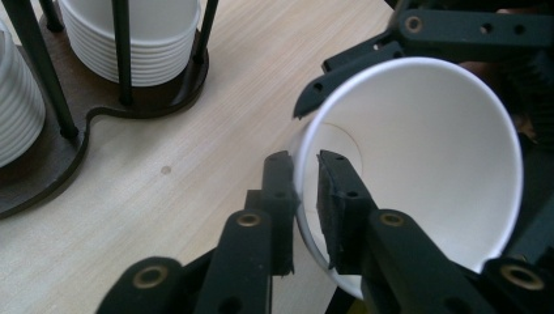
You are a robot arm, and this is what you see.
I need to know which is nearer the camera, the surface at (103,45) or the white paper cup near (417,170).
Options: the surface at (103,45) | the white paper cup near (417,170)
the white paper cup near (417,170)
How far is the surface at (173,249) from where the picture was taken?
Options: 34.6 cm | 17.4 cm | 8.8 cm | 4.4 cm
17.4 cm
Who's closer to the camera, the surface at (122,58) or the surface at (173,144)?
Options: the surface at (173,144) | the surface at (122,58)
the surface at (122,58)
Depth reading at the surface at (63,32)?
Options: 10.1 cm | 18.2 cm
18.2 cm
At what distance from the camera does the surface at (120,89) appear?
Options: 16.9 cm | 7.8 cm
16.9 cm
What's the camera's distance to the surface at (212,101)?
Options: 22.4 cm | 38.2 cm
22.4 cm
